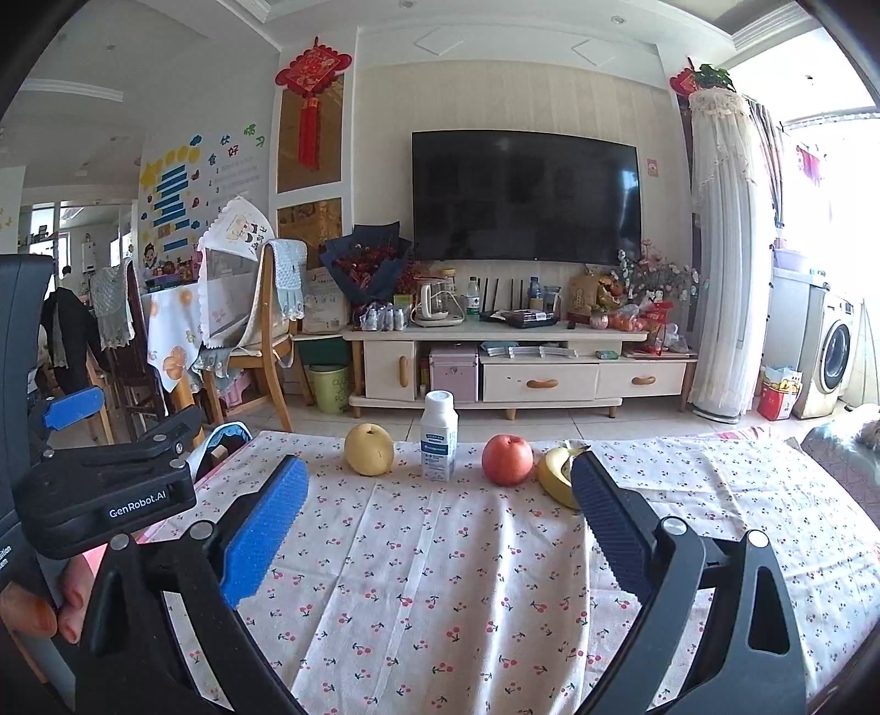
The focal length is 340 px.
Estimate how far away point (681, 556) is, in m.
0.06
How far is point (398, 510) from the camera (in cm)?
43.8
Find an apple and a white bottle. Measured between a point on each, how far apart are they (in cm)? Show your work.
Apple: pixel (509, 457), depth ≈ 47.0 cm
White bottle: pixel (438, 418), depth ≈ 47.5 cm
Offset in the image plane ≈ 11.7 cm
Depth offset = 47.5 − 47.0 = 0.5 cm
Distance = √(offset in the image plane² + depth offset²) = √(11.7² + 0.5²) = 11.7 cm
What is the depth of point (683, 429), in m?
1.37
